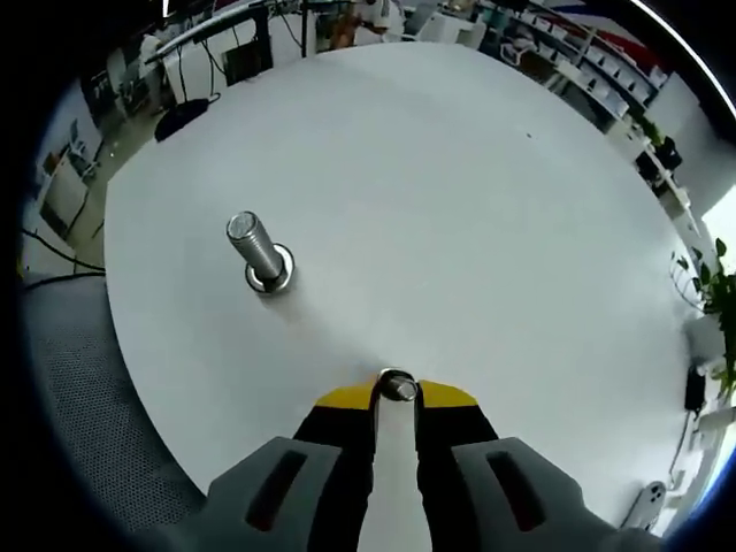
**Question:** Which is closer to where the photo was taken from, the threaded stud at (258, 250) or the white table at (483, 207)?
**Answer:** the threaded stud

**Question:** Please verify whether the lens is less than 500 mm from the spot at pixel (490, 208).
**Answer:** yes

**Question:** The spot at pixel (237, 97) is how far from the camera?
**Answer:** about 274 mm

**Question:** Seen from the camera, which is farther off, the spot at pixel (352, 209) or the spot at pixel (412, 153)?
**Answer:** the spot at pixel (412, 153)

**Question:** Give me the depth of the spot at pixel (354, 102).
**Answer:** about 271 mm

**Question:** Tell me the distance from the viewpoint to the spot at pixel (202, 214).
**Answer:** about 180 mm

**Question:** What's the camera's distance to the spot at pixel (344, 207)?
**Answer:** about 197 mm

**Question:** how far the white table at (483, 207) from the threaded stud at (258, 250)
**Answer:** about 199 mm

